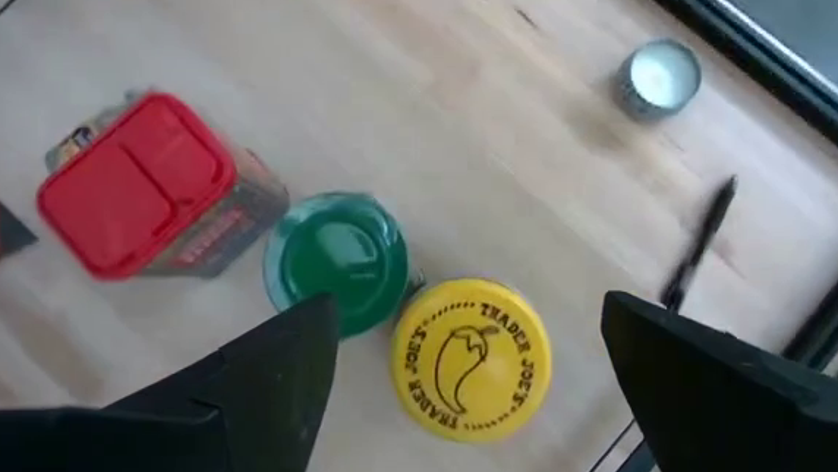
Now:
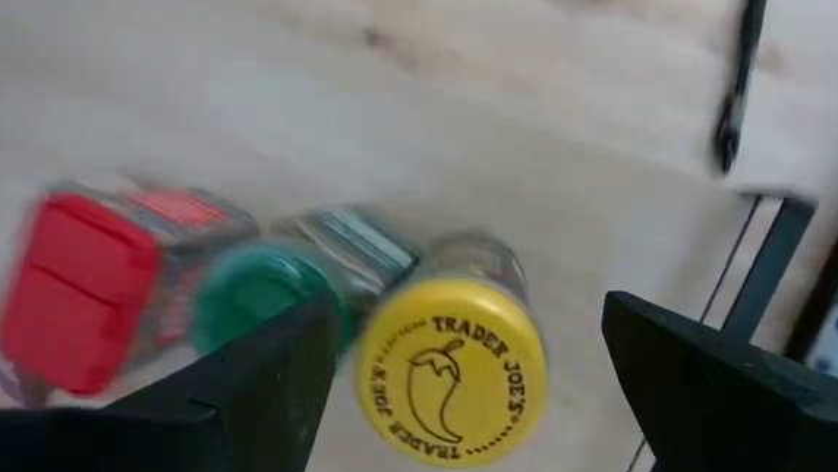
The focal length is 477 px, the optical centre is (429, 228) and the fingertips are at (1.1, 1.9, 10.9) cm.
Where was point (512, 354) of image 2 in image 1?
[531, 354]
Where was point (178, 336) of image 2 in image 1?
[188, 263]
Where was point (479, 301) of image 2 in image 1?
[519, 304]
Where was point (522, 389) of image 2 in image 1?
[528, 385]
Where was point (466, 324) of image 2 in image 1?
[506, 317]
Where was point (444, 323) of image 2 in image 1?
[489, 310]
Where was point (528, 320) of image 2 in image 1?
[547, 335]
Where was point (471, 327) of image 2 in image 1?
[508, 321]
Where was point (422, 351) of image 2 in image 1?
[464, 326]
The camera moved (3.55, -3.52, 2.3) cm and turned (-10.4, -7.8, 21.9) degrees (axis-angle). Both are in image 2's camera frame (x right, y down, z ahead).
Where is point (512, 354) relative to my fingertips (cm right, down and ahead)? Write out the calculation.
Same point in image 1: (531, 354)
Lens distortion: small
Without the rotation = (531, 354) rotated by (10.4, 7.8, -21.9) degrees = (621, 210)
Parallax in y = 210 − 354 = -144 px
Pixels from centre = 210 − 228 = -18 px
Depth = (focal length × move down − pixels from centre × move ahead) / parallax = (477 × (-3.52) − (-18) × 2.3) / (-144) = (-1679.04 − (-41.4)) / (-144) = -1637.64 / (-144) = 11.4 cm
Right of the camera = (x − centre x) × depth / focal length = (512 − 429) × 11.4 / 477 = 2.0 cm
Down from the camera = (y − centre y) × depth / focal length = (354 − 228) × 11.4 / 477 = 3.0 cm
Offset = (right, down, depth) − fingertips = (2.0, 3.0, 11.4) − (1.1, 1.9, 10.9) = (0.9, 1.1, 0.5) cm
Between the fingers? maybe
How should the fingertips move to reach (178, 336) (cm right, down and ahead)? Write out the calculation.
Same point in image 1: (188, 263)
Lens distortion: small
Without the rotation = (188, 263) rotated by (10.4, 7.8, -21.9) degrees = (278, 249)
Parallax in x = 278 − 178 = 100 px
Pixels from centre = 278 − 429 = -151 px
Depth = (focal length × move right − pixels from centre × move ahead) / parallax = (477 × 3.55 − (-151) × 2.3) / 100 = (1693.35 − (-347.3)) / 100 = 2040.65 / 100 = 20.4 cm
Right of the camera ≈ -10.9 cm
Down from the camera ≈ 4.6 cm
Offset = (right, down, depth) − fingertips = (-10.9, 4.6, 20.4) − (1.1, 1.9, 10.9) = (-12.0, 2.7, 9.5) cm
Between the fingers? no
